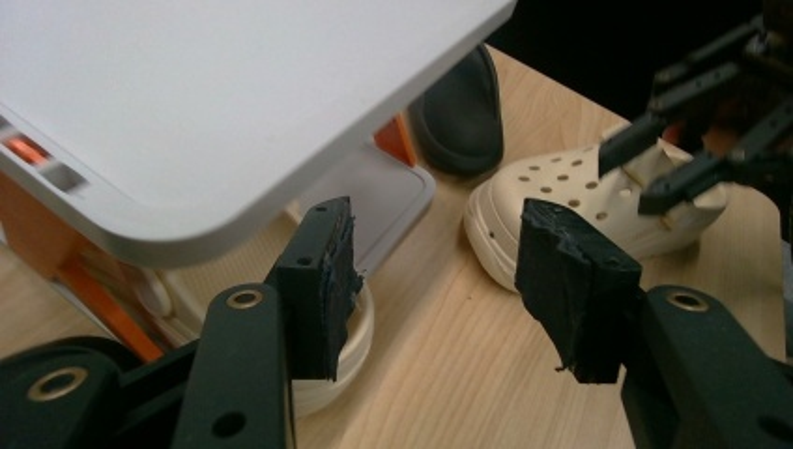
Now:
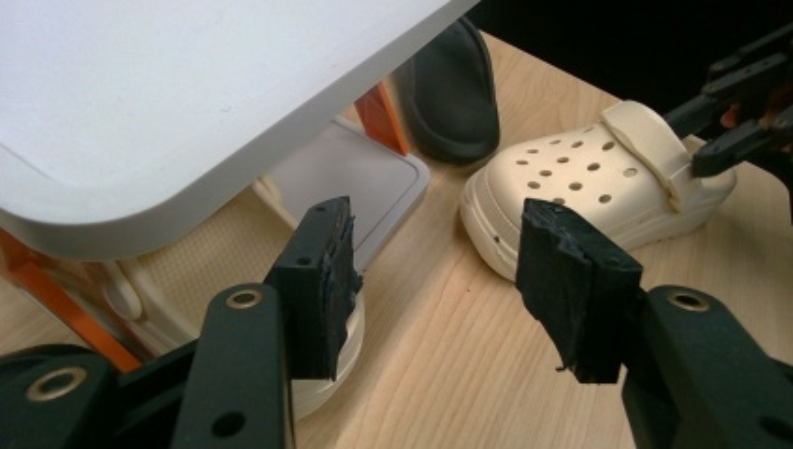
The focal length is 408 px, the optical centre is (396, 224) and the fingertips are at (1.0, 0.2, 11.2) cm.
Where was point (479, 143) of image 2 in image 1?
[484, 157]
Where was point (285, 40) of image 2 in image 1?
[318, 73]
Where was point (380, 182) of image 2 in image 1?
[389, 193]
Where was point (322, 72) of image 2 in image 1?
[352, 106]
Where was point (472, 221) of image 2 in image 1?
[474, 232]
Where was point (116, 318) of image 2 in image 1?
[145, 315]
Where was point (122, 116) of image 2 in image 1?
[183, 144]
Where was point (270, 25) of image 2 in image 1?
[304, 57]
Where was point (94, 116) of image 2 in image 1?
[160, 144]
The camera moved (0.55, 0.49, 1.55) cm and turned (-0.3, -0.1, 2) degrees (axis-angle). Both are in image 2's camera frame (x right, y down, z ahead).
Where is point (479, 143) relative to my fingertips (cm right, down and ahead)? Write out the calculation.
Same point in image 1: (484, 157)
Lens distortion: small
Without the rotation = (484, 157) rotated by (0.3, 0.1, -2) degrees = (482, 152)
Parallax in y = 152 - 143 = 9 px, too small to triangulate
Depth by eye ≈ 34.7 cm
Right of the camera = (x - centre x) × depth / focal length = (479 - 396) × 34.7 / 408 = 7.1 cm
Down from the camera = (y - centre y) × depth / focal length = (143 - 224) × 34.7 / 408 = -6.9 cm
Offset = (right, down, depth) - fingertips = (7.1, -6.9, 34.7) - (1.0, 0.2, 11.2) = (6.1, -7.1, 23.5) cm
Between the fingers? no
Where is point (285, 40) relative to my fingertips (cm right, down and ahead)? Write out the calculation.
Same point in image 1: (318, 73)
Lens distortion: small
Without the rotation = (318, 73) rotated by (0.3, 0.1, -2) degrees = (313, 73)
Parallax in y = 73 - 40 = 33 px
Pixels from centre = 73 - 224 = -151 px
Depth = (focal length × move down - pixels from centre × move ahead) / parallax = (408 × 0.49 - (-151) × 1.55) / 33 = (199.92 - (-234.05)) / 33 = 433.97 / 33 = 13.2 cm
Right of the camera = (x - centre x) × depth / focal length = (285 - 396) × 13.2 / 408 = -3.6 cm
Down from the camera = (y - centre y) × depth / focal length = (40 - 224) × 13.2 / 408 = -6.0 cm
Offset = (right, down, depth) - fingertips = (-3.6, -6.0, 13.2) - (1.0, 0.2, 11.2) = (-4.6, -6.2, 2.0) cm
Between the fingers? no
